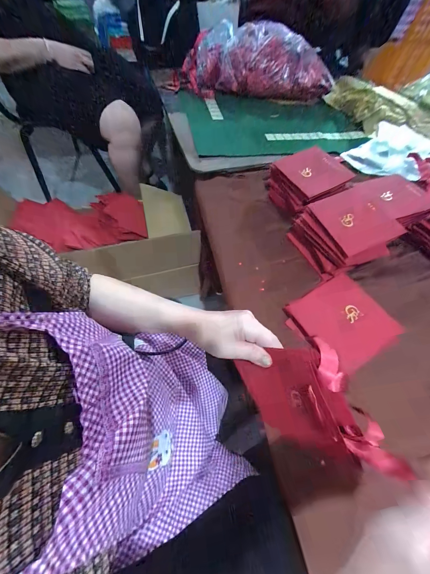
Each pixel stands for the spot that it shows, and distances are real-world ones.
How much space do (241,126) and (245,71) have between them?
23.2 centimetres

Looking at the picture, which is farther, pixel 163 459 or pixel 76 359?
pixel 163 459

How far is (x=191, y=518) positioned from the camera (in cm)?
32.9

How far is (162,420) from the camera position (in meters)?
0.344

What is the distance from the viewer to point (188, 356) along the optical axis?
431mm

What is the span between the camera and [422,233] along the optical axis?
1.670 ft

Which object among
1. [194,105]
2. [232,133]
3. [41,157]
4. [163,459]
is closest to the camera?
[163,459]

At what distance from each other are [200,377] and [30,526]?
0.954 ft

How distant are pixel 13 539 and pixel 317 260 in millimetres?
539

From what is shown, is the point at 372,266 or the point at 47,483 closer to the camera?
the point at 47,483

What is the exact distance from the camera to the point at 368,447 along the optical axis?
0.232 m

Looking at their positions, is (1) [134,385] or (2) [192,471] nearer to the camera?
(1) [134,385]

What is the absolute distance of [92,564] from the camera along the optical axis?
17.9 cm

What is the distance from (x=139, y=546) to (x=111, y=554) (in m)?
0.156

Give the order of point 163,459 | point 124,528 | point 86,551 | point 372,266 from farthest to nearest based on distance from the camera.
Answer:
point 372,266 > point 163,459 > point 124,528 > point 86,551

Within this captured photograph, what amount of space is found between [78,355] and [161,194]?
0.871 m

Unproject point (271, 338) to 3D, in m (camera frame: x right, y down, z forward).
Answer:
(0.068, 0.062, 0.270)

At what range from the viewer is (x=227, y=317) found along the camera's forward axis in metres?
0.275

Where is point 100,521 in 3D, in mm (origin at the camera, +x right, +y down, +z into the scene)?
(-95, 194, 187)

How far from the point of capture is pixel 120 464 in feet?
0.662

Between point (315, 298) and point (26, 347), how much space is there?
0.416m

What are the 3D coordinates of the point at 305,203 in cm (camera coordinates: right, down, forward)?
(20.0, -18.5, 50.0)

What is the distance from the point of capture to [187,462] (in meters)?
0.374
